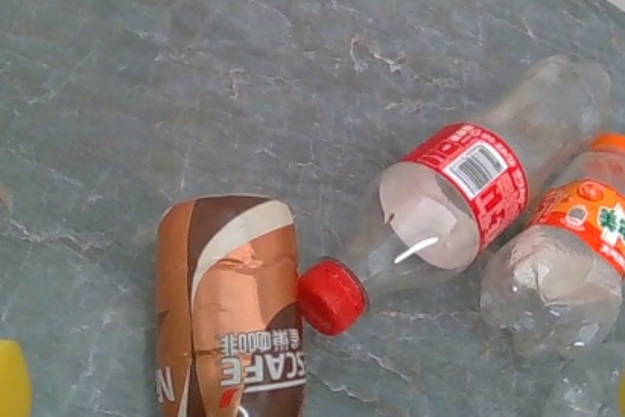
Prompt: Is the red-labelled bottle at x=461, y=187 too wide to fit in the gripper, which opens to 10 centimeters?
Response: No.

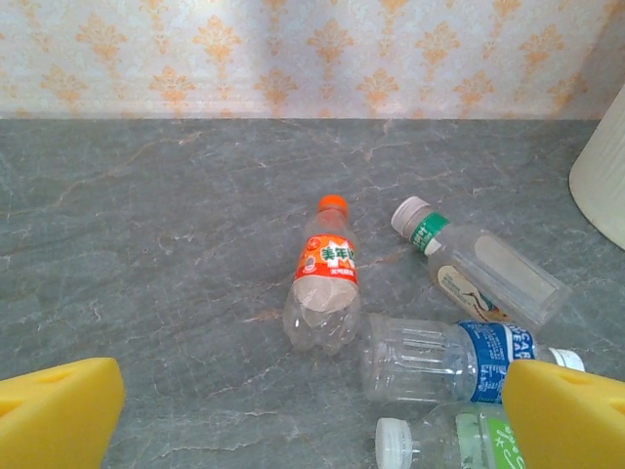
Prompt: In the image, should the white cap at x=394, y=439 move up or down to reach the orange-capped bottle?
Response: up

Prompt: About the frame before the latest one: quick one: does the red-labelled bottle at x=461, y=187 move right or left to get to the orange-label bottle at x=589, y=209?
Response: right

